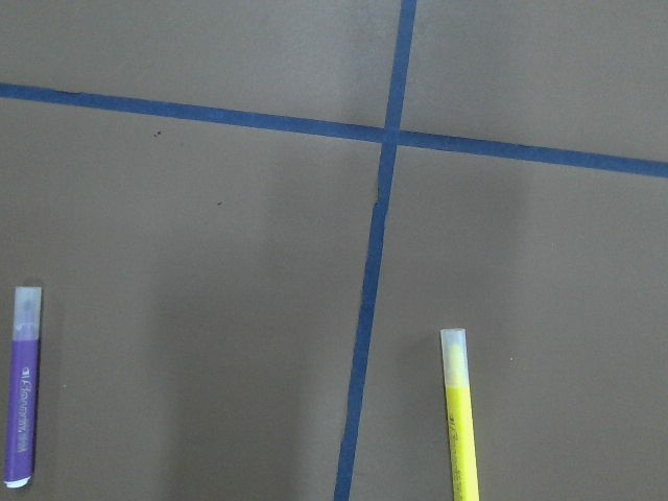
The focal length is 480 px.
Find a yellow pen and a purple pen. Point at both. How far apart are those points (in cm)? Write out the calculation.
Yellow pen: pixel (459, 419), depth ≈ 31.1 cm
Purple pen: pixel (21, 389), depth ≈ 32.3 cm
Difference across the image ≈ 29.2 cm
Depth difference = 32.3 - 31.1 = 1.2 cm
Straight-line distance = √(difference across the image² + depth difference²) = √(29.2² + 1.2²) = 29.2 cm
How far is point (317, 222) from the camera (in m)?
0.329
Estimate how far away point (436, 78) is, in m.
0.329
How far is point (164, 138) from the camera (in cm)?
33.5
